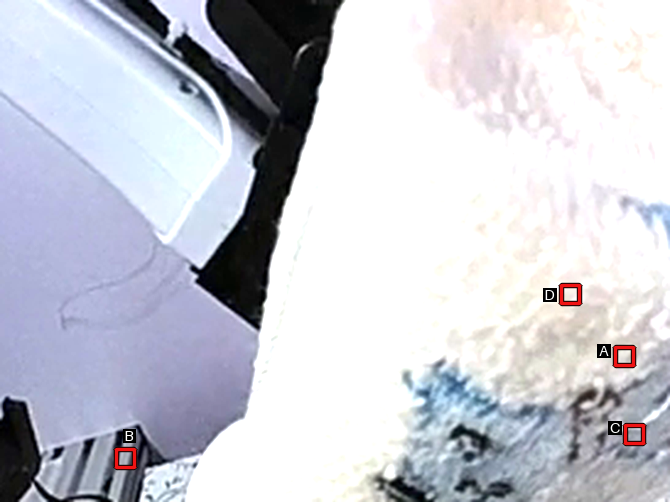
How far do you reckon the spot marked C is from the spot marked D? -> Around 20 millimeters.
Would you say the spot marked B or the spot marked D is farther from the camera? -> I'd go with the spot marked B.
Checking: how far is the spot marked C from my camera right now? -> Roughly 76 millimeters from the viewpoint.
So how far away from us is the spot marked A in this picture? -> That's 70 millimeters.
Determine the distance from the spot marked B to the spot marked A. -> It's about 621 millimeters.
